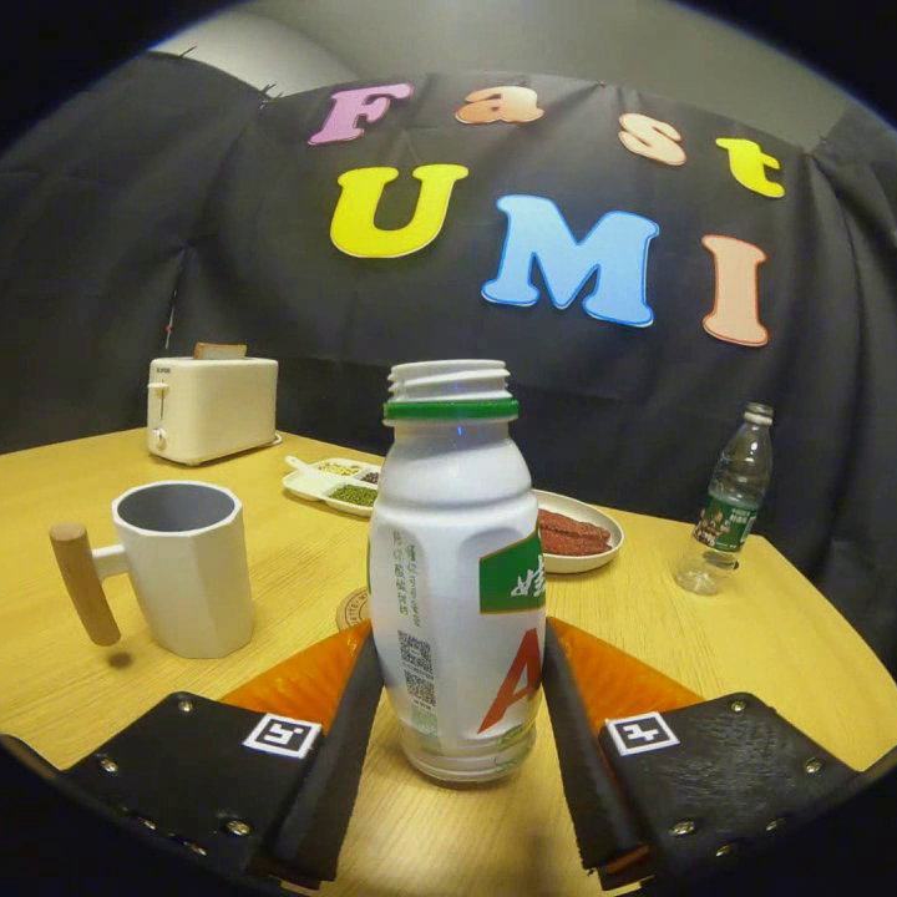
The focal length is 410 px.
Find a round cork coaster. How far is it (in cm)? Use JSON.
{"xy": [354, 606], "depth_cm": 25.0}
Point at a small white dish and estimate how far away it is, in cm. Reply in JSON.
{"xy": [564, 506], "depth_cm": 51.9}
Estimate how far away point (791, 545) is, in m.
0.683
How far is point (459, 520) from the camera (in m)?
0.096
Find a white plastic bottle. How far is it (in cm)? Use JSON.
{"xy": [454, 525], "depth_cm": 9.6}
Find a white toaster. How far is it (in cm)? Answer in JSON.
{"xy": [211, 394], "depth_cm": 49.0}
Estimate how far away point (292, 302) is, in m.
0.812
